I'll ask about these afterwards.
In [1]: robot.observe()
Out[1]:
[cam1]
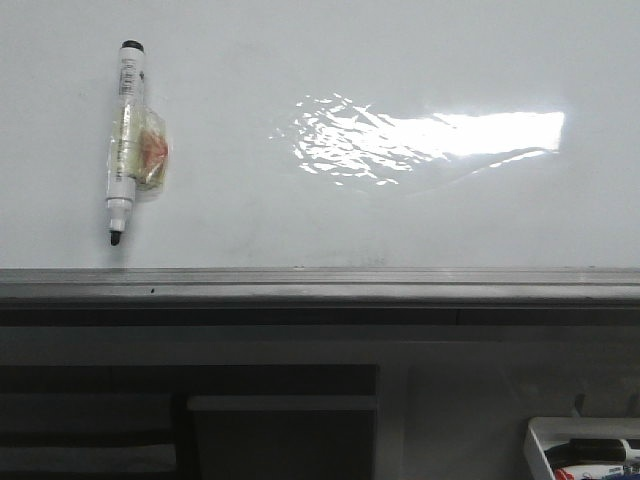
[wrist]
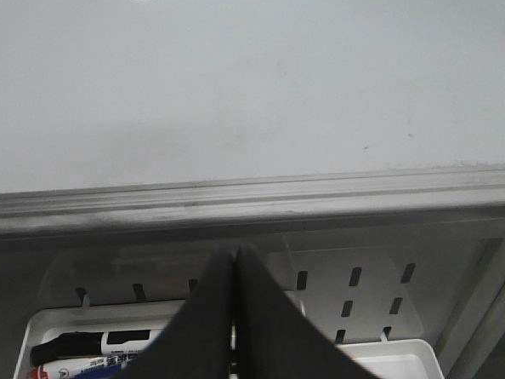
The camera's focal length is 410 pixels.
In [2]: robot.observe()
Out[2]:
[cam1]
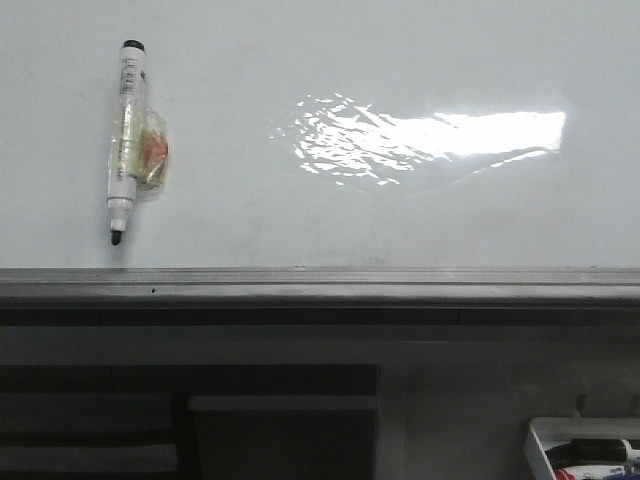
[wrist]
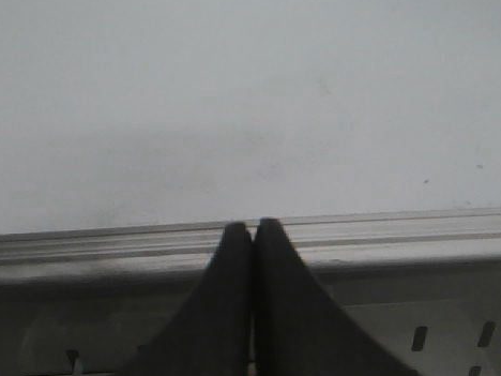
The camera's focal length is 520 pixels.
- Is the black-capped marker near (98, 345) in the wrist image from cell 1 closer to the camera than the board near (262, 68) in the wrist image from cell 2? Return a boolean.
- false
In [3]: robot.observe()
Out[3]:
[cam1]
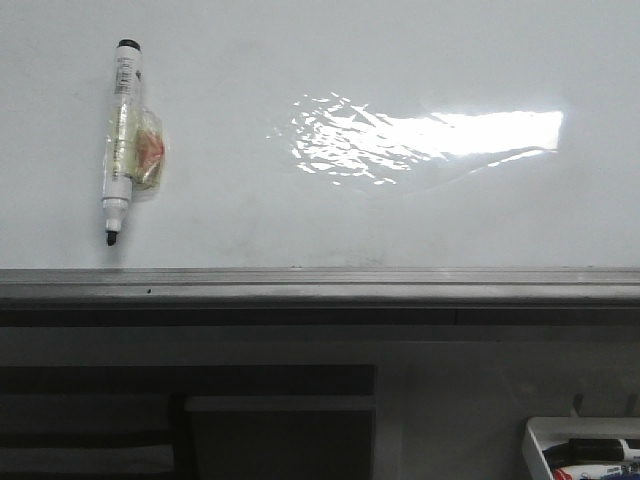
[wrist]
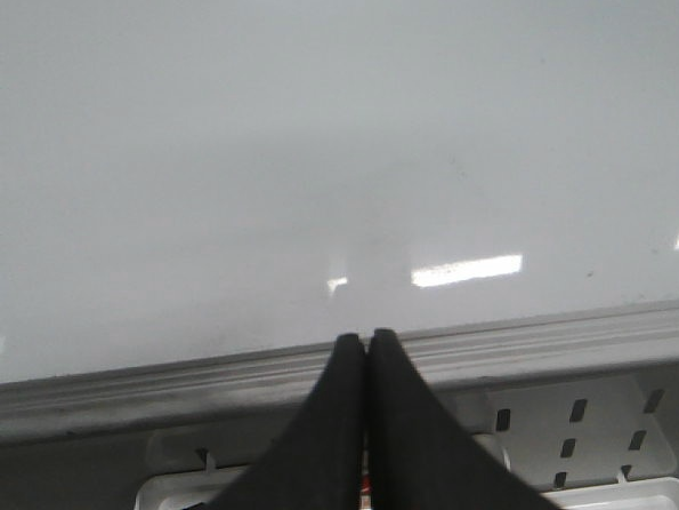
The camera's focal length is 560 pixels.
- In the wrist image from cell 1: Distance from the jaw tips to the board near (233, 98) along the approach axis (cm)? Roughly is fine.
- ~10cm
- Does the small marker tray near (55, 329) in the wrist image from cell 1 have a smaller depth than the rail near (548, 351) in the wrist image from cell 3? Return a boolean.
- false
